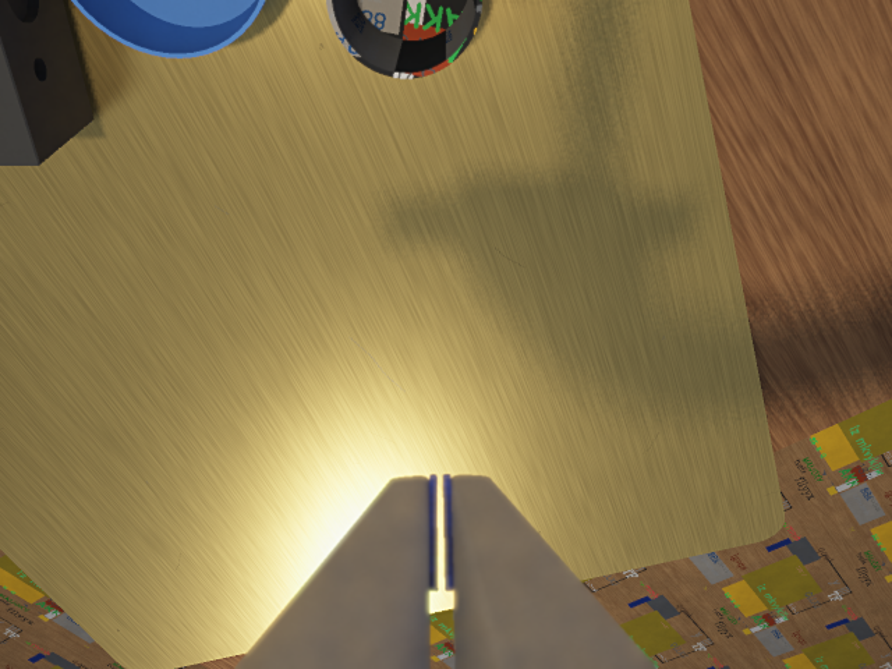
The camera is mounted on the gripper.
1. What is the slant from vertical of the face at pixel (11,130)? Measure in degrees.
90°
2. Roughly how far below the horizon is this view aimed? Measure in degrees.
56°
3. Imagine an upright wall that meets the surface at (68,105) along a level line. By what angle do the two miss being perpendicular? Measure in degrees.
90°
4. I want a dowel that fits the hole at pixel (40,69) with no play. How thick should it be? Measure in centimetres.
0.8cm
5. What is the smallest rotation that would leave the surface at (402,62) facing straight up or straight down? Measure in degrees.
88°
